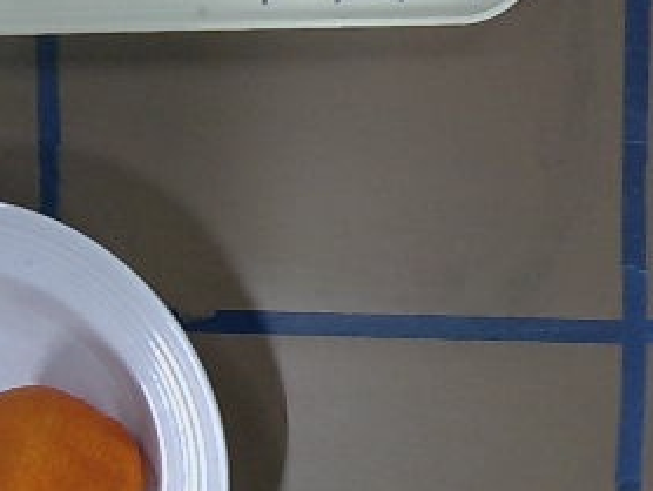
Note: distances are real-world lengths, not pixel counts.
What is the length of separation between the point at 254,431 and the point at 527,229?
0.145 m

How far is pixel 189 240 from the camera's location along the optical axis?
468mm

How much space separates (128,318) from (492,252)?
0.488ft

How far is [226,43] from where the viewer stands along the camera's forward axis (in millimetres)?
453

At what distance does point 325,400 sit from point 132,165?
12.8cm

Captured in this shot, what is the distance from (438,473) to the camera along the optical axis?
46.0 centimetres

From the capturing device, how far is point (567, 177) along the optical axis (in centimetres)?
43.4

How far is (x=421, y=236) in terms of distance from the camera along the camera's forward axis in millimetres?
448

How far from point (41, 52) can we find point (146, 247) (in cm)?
9.2

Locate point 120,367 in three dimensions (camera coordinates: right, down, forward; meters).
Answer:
(-0.084, 0.050, 0.456)

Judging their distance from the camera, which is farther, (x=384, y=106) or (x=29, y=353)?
(x=29, y=353)

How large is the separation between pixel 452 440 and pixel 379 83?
152mm

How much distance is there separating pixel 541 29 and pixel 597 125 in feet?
0.146

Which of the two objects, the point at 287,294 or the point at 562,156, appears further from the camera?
the point at 287,294

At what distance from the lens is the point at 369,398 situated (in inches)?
18.17

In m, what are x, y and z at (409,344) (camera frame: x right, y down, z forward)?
(0.035, 0.041, 0.455)

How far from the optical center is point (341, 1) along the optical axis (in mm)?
440

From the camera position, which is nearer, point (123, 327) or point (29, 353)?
point (123, 327)

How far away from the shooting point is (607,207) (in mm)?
433

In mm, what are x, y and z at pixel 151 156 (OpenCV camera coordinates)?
(-73, -37, 465)

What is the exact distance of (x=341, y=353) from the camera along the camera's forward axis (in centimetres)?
46.1
